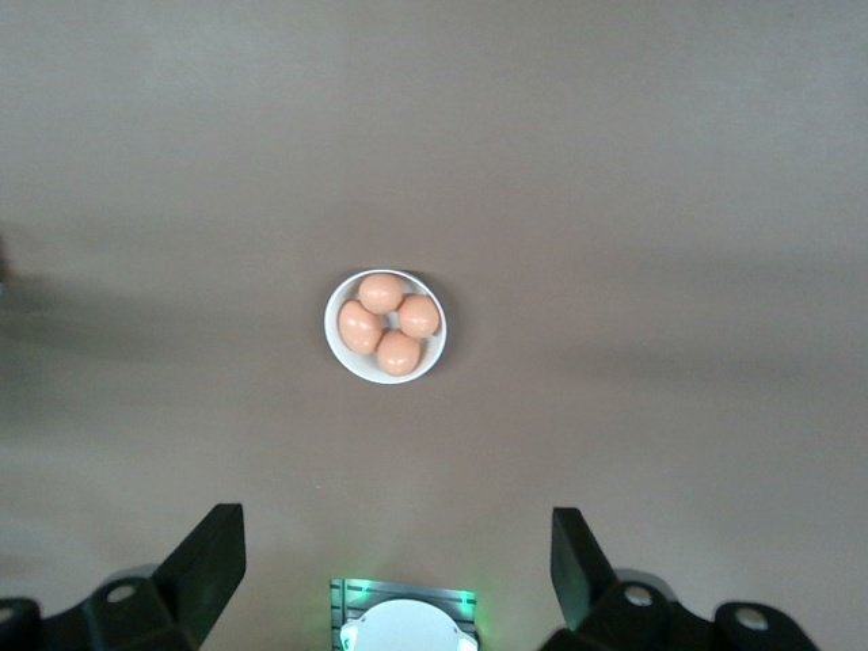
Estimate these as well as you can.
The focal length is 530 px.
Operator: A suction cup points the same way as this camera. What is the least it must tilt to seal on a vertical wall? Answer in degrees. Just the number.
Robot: 69
